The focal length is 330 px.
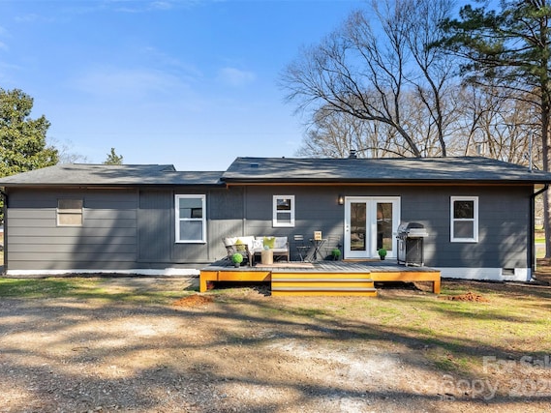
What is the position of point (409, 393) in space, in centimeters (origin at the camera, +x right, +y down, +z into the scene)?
(115, 160, 284)

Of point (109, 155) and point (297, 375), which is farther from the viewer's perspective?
point (109, 155)

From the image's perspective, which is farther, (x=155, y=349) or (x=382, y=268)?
(x=382, y=268)

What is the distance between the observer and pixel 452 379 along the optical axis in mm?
3108

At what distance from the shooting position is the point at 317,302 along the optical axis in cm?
604

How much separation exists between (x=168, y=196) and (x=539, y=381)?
809 centimetres

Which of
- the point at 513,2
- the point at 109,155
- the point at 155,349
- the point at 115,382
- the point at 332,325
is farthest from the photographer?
the point at 109,155

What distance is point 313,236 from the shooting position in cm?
855

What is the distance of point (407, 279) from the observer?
6.95 metres

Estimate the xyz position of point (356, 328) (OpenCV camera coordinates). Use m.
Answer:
(1.14, 1.70, 4.62)

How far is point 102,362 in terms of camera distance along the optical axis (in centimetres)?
343

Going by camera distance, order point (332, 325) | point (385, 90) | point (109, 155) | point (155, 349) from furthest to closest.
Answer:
point (109, 155)
point (385, 90)
point (332, 325)
point (155, 349)

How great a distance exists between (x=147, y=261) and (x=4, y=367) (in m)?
5.53

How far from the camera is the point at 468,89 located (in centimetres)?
1900

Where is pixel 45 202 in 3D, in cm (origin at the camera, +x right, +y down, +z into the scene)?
(-612, -10, 876)

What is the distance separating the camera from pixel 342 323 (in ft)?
15.8

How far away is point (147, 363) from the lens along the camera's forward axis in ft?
11.2

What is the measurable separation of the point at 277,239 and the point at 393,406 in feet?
19.0

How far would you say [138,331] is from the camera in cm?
443

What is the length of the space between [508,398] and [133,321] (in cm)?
457

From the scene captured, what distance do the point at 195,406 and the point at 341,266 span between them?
5199 millimetres

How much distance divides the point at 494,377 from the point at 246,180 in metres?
6.25

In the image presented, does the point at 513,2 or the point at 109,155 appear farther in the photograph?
the point at 109,155
